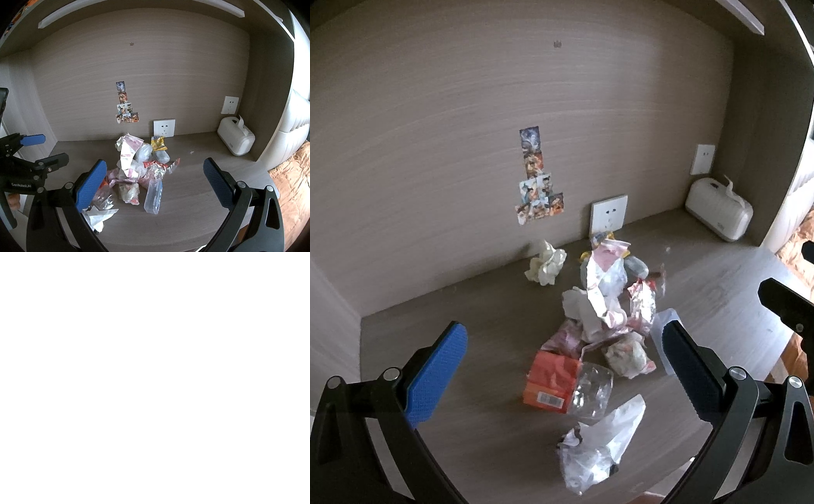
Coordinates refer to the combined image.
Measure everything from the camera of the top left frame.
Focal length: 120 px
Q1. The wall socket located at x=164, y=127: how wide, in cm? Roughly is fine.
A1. Around 9 cm

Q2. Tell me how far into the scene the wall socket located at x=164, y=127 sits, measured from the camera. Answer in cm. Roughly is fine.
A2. Around 47 cm

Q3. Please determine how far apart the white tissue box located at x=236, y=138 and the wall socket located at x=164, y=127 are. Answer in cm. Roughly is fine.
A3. Around 29 cm

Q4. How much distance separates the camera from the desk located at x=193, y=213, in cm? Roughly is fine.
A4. Around 24 cm

